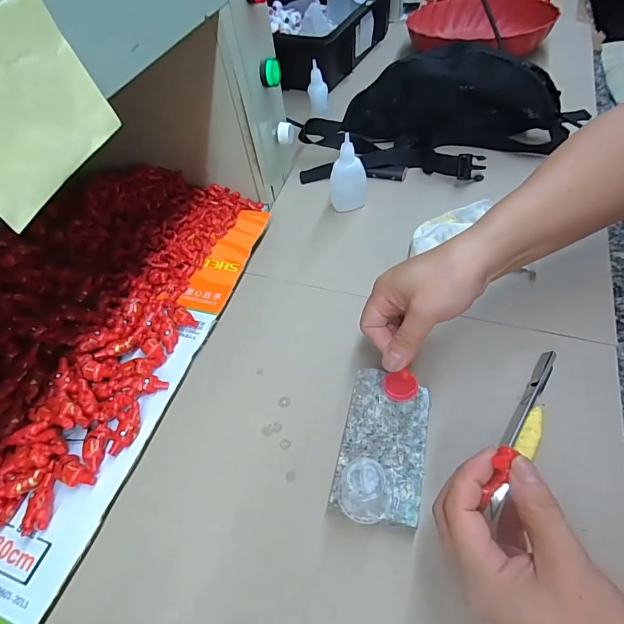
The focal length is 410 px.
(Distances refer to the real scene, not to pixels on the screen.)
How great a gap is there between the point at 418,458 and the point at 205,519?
0.16 meters

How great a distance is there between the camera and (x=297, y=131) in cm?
58.1

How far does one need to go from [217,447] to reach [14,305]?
25.2cm

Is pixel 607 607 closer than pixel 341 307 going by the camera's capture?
Yes

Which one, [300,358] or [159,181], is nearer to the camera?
[300,358]

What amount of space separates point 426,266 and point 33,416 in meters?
0.33

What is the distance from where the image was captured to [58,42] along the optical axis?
0.719ft

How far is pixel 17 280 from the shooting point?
0.42 metres

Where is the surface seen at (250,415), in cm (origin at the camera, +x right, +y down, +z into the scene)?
(-5.3, 8.9, 34.9)

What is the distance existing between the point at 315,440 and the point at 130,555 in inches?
6.05

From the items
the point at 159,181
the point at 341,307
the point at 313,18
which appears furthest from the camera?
the point at 313,18

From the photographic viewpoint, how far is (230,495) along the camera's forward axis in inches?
12.18

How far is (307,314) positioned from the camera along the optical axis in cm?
41.3

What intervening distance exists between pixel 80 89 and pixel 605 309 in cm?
45.0

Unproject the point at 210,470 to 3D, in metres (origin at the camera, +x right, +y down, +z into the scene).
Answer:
(-0.080, 0.126, 0.321)

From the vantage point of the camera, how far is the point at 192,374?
37.1 cm

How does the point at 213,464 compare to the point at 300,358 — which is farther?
the point at 300,358

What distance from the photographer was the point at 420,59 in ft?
1.73

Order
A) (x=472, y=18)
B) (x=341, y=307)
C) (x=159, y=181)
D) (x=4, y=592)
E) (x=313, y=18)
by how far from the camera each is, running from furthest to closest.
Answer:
(x=472, y=18) > (x=313, y=18) > (x=159, y=181) > (x=341, y=307) > (x=4, y=592)

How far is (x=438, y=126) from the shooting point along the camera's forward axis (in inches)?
21.97

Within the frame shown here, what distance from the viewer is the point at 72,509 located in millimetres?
301

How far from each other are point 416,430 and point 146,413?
22.3cm

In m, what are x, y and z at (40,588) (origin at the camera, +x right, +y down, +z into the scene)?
(-0.183, 0.187, 0.274)
